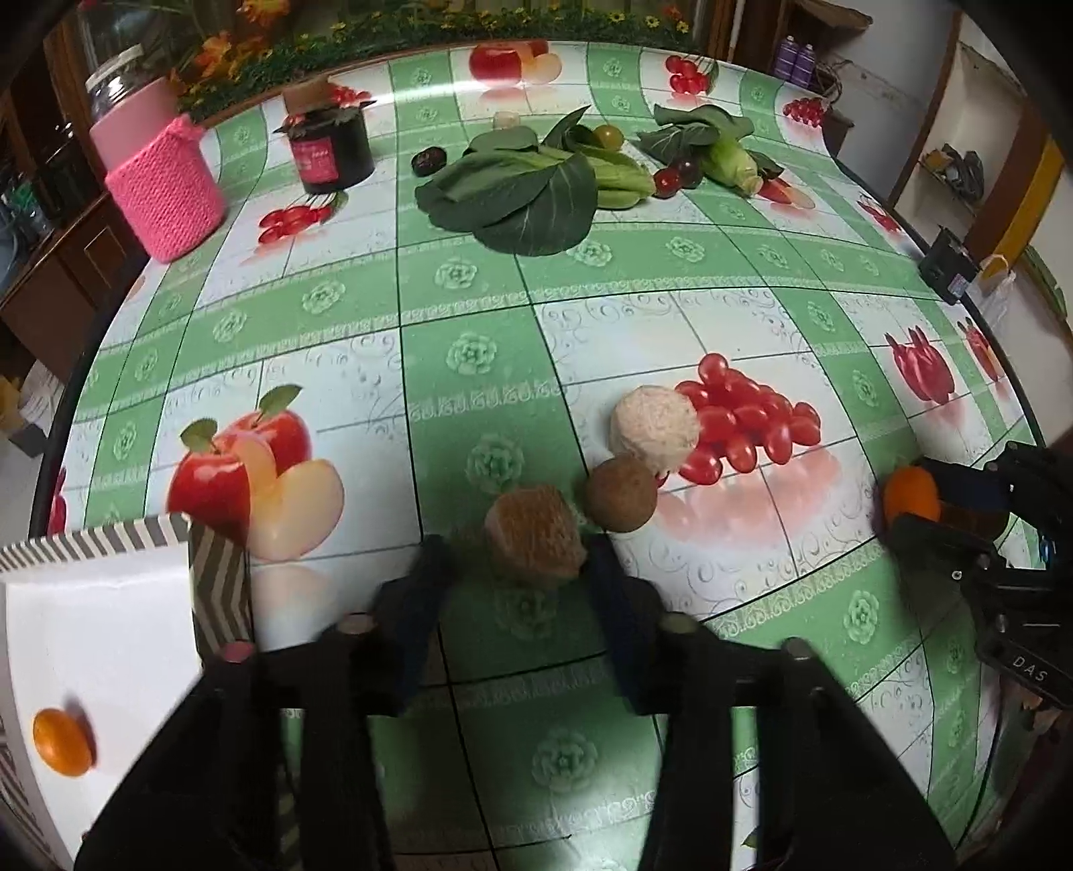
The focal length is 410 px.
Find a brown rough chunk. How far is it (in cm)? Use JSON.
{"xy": [534, 547], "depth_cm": 11.1}
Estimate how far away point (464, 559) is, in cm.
12.7
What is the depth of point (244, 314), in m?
0.181
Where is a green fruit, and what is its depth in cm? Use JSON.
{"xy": [609, 137], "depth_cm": 25.2}
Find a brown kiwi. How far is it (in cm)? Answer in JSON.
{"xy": [619, 494], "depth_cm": 11.8}
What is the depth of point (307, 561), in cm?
12.5
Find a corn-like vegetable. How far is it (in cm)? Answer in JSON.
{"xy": [734, 164], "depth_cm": 22.4}
